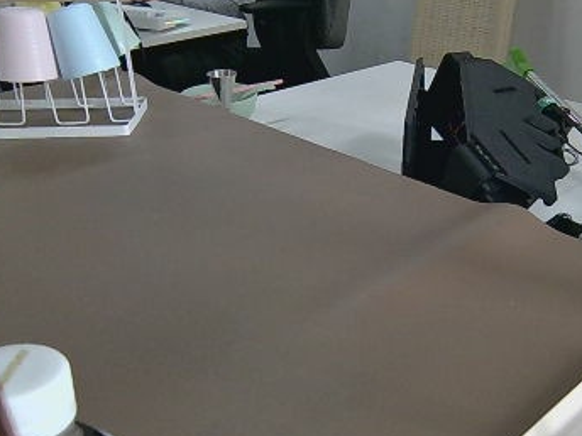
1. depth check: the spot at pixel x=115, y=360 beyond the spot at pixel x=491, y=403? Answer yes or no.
Yes
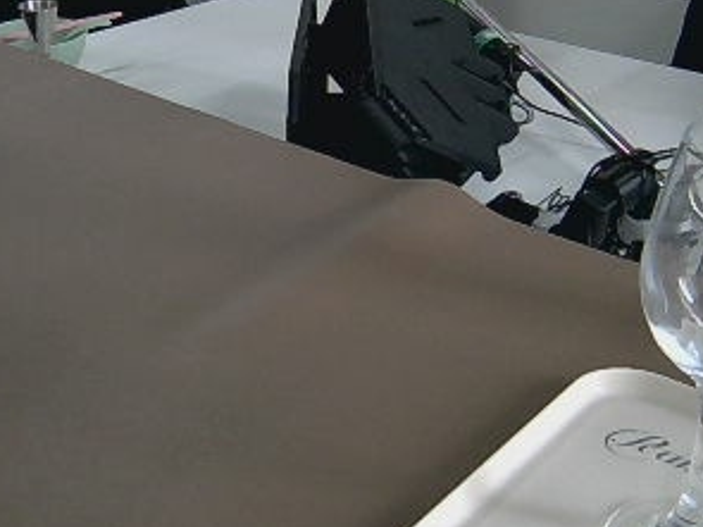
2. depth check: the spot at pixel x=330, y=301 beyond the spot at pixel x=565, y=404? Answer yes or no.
Yes
